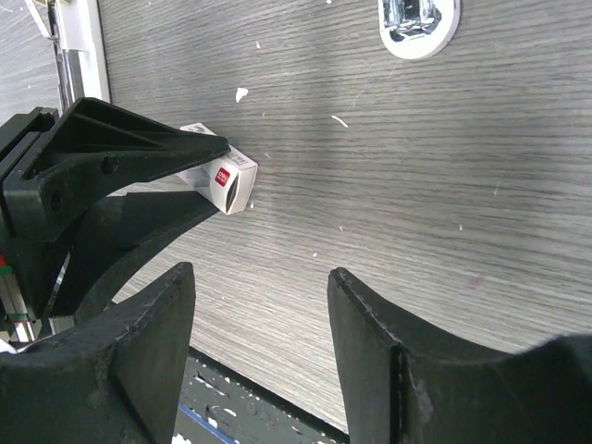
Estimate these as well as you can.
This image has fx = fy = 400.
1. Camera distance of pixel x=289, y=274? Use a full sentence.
The z-distance from the camera to pixel x=289, y=274 is 9.0 inches.
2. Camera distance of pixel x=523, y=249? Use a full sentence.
The z-distance from the camera to pixel x=523, y=249 is 5.9 inches.
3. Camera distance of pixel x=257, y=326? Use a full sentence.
The z-distance from the camera to pixel x=257, y=326 is 10.1 inches.
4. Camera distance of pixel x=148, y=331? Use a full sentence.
The z-distance from the camera to pixel x=148, y=331 is 3.5 inches.
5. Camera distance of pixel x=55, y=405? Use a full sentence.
The z-distance from the camera to pixel x=55, y=405 is 2.0 inches.
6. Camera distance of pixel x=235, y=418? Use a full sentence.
The z-distance from the camera to pixel x=235, y=418 is 11.8 inches.
